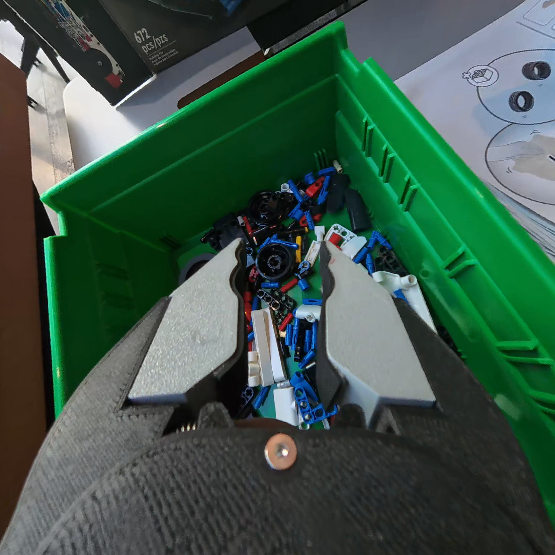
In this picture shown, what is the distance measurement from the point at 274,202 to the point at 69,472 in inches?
7.78

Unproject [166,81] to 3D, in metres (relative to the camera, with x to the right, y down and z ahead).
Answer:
(-0.139, -0.248, 0.326)

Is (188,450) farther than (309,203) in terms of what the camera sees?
No

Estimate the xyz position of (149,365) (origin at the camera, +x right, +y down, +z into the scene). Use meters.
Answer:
(-0.034, 0.023, 0.072)

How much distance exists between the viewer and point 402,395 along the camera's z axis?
64 mm

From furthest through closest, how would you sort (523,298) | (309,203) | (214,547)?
(309,203), (523,298), (214,547)

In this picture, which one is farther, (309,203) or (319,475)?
(309,203)

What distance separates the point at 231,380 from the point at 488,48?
0.321 m

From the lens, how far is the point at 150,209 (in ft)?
0.683

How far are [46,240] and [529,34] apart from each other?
14.89 inches

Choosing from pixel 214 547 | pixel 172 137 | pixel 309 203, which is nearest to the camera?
pixel 214 547

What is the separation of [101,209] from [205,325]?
16.3cm

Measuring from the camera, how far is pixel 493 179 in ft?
0.613

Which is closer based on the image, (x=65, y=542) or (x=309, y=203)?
(x=65, y=542)

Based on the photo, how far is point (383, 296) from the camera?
0.093 meters

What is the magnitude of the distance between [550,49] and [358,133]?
0.565 ft

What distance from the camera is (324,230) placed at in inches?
8.63

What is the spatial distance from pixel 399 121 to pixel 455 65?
0.557ft

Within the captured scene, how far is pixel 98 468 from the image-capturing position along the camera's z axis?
53 mm

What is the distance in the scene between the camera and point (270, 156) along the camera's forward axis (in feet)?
0.668

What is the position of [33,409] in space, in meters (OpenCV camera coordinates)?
(-0.171, 0.092, 0.195)

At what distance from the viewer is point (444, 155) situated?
0.109m

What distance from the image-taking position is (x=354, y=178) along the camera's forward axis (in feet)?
0.693
